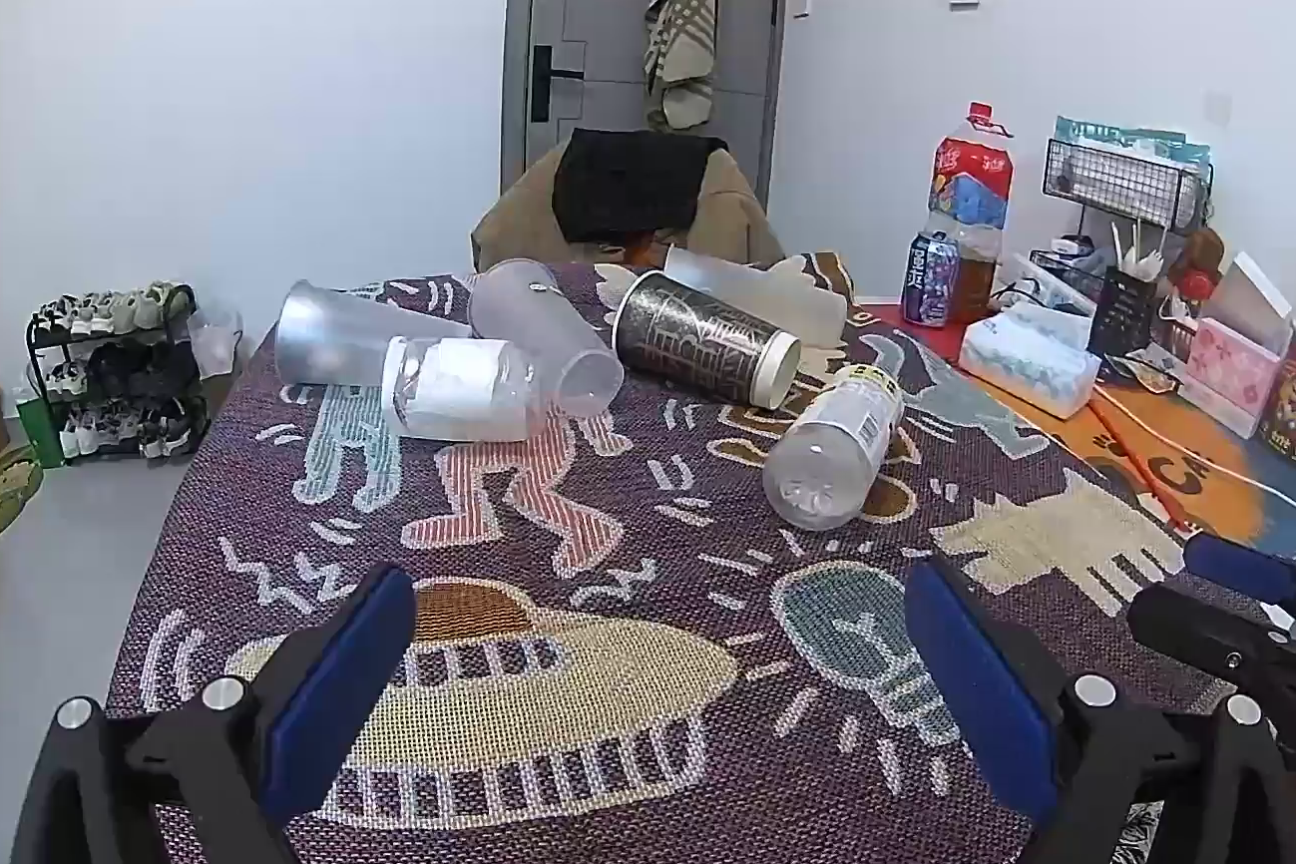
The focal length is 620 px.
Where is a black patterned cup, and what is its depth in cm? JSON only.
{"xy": [703, 352], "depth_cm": 47.1}
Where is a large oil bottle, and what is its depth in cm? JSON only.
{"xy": [972, 191], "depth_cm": 68.2}
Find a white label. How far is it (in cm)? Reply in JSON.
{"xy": [457, 386], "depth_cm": 37.7}
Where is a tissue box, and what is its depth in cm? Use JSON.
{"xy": [1032, 352], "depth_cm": 53.9}
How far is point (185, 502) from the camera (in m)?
0.282
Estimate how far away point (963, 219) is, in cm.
70.4
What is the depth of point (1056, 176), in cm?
79.7
